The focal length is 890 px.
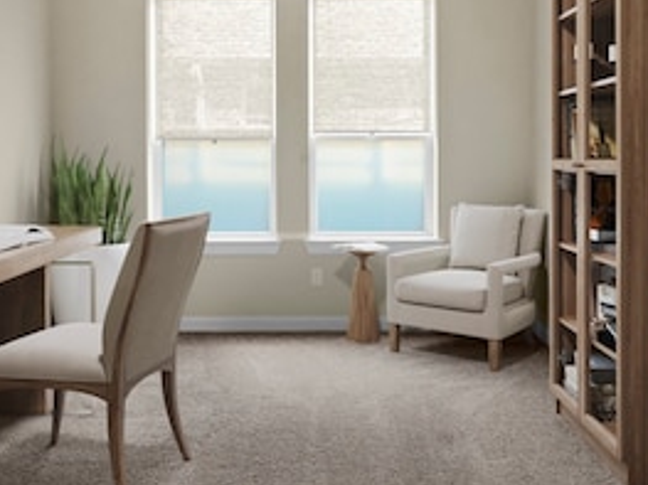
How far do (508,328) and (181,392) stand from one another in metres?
1.71

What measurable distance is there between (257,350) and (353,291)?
0.67 meters

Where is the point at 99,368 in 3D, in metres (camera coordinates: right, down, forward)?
(-0.69, 0.38, 2.81)

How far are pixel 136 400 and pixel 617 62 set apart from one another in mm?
2548

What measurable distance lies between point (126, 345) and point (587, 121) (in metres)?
1.89

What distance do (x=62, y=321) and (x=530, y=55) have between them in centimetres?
319

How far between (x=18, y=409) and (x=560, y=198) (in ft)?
8.13

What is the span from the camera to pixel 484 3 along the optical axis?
547 centimetres

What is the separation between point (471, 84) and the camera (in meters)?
5.53

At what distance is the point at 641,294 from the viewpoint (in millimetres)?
2987

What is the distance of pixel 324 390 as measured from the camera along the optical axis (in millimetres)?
4289

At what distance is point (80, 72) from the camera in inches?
216

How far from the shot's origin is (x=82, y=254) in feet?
15.3

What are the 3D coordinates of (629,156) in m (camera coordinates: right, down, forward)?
(1.01, -0.29, 2.93)

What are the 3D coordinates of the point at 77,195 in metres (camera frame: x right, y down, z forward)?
(-1.38, -0.27, 5.04)

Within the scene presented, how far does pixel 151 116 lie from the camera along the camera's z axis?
5.56 m

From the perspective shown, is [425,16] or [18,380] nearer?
[18,380]

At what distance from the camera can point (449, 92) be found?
5.53m

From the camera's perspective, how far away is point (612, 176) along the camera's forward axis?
3.33 m

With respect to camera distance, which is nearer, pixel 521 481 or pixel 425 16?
pixel 521 481

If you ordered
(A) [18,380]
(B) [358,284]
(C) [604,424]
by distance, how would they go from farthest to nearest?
(B) [358,284]
(C) [604,424]
(A) [18,380]

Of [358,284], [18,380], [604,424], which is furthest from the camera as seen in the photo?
[358,284]

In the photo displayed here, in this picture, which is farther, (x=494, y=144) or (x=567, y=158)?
(x=494, y=144)
